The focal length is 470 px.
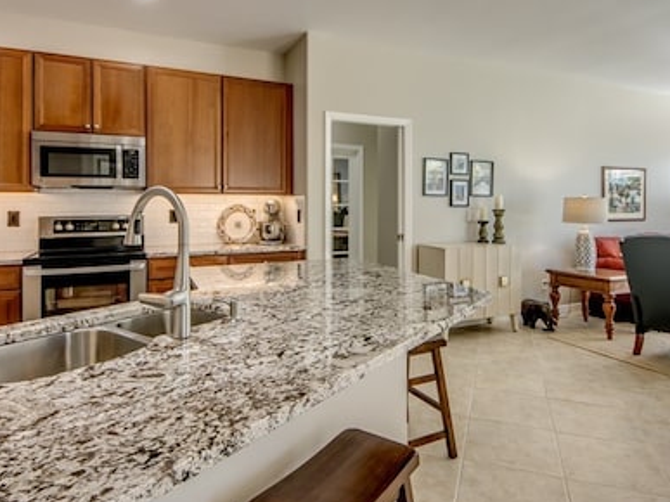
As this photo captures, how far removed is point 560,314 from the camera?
17.4ft

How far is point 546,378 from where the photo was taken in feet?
11.4

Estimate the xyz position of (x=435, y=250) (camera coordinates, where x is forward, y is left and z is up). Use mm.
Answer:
(4349, -925, 26)

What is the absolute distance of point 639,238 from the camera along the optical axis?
369 centimetres

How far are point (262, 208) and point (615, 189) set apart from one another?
4.33 metres

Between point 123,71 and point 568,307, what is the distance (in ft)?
16.8

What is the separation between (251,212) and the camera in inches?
168

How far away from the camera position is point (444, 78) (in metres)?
4.51

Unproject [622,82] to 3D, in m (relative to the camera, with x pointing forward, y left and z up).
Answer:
(5.35, -3.40, 2.01)

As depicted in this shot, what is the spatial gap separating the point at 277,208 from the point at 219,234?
588mm

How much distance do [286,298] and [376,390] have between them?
0.46m

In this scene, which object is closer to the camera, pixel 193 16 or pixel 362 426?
pixel 362 426

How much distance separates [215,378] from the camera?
105 centimetres

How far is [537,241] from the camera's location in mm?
5241

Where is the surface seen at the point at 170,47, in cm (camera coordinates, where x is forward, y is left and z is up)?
(385, 140, 174)

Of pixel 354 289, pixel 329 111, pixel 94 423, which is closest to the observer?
pixel 94 423

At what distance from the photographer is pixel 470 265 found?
4400 millimetres

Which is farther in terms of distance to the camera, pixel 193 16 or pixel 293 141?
pixel 293 141

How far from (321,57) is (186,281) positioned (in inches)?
116

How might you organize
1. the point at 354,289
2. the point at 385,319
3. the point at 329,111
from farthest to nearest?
the point at 329,111, the point at 354,289, the point at 385,319

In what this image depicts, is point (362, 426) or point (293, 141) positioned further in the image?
point (293, 141)

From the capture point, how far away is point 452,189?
15.3ft

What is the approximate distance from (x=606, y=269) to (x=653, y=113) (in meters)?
2.49
